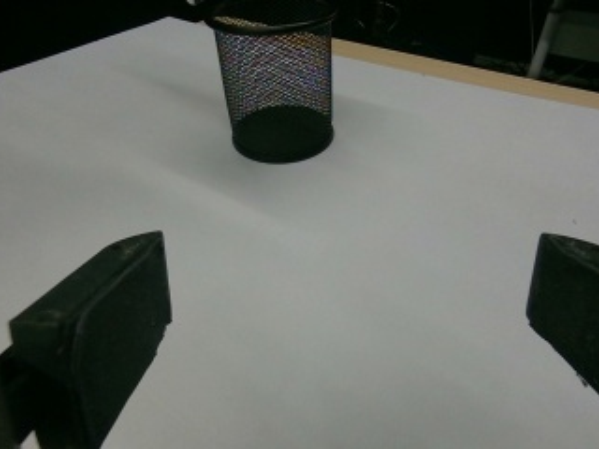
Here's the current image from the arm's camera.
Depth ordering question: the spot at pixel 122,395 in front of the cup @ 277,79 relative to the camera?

yes

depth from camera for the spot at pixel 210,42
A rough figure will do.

51 cm from the camera.

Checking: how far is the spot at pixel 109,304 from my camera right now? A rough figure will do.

The depth is 7 cm.

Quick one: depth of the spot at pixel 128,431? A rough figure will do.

Maybe 17 cm.

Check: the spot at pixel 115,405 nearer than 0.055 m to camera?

no

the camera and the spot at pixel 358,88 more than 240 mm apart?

yes

